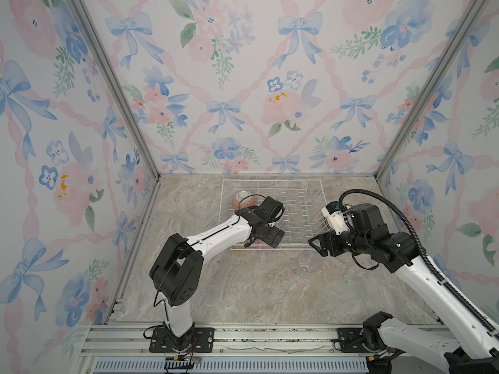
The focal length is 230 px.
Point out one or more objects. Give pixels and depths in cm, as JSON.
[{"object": "clear drinking glass", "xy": [309, 262], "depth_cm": 89.4}]
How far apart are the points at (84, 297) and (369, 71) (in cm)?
125.9
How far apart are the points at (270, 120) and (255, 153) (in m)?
0.193
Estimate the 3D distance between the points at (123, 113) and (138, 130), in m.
0.093
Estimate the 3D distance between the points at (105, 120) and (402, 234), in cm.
101.1
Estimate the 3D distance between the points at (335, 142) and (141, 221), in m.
0.998
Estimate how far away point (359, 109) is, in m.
0.988
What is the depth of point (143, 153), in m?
1.108
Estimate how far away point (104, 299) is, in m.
0.846
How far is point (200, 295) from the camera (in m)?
0.847
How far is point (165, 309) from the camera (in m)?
0.559
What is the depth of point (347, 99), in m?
0.954
